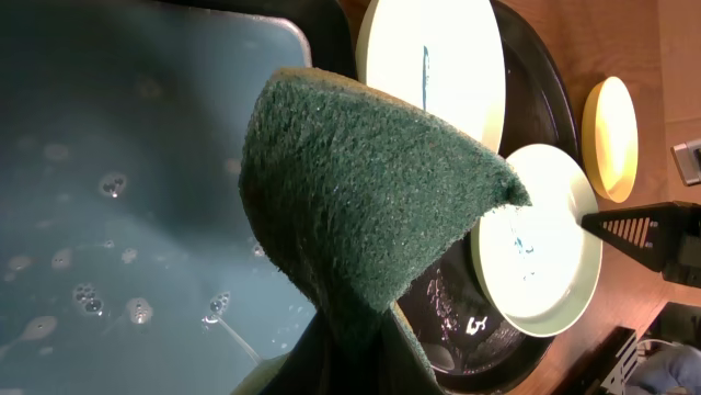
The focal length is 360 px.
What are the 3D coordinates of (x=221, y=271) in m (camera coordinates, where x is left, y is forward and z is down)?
(0.072, 0.192, 0.040)

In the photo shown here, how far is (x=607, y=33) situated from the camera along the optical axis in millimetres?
568

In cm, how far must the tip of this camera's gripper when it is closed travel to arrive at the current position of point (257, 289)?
12.3

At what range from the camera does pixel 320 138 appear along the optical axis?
0.080m

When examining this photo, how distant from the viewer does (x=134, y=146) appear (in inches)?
6.61

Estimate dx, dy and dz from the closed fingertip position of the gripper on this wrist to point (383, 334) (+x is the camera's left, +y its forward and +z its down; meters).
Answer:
(-0.007, -0.021, -0.005)

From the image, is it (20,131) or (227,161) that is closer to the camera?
(20,131)

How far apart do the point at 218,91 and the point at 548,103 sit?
0.371m

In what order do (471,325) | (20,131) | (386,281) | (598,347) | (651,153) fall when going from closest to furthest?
(386,281) < (20,131) < (471,325) < (598,347) < (651,153)

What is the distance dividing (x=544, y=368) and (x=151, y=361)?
0.428 meters

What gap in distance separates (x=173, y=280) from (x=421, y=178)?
0.494 feet

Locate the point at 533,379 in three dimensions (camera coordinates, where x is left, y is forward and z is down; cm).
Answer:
(-20.6, 40.3, 20.6)

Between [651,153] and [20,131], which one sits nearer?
[20,131]

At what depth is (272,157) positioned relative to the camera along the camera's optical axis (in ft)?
0.273

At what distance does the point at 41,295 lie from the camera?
147mm

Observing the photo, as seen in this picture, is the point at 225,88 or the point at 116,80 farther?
the point at 225,88

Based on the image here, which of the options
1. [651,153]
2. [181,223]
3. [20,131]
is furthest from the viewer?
[651,153]

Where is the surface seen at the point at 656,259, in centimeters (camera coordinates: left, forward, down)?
(-28.7, 33.4, 5.8)

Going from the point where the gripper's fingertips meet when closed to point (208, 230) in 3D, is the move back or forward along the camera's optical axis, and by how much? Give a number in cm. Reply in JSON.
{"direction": "forward", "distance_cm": 9.3}

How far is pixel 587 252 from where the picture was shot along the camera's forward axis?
405 millimetres

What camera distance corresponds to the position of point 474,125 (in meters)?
0.314

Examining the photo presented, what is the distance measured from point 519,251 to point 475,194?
12.43 inches

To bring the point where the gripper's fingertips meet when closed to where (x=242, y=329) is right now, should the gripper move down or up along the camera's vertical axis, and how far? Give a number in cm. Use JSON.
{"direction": "down", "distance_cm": 4.0}

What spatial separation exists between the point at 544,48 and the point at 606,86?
8.40 inches

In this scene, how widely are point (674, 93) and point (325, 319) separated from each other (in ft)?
3.485

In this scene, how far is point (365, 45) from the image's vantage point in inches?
8.46

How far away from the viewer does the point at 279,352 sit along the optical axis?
8.38 inches
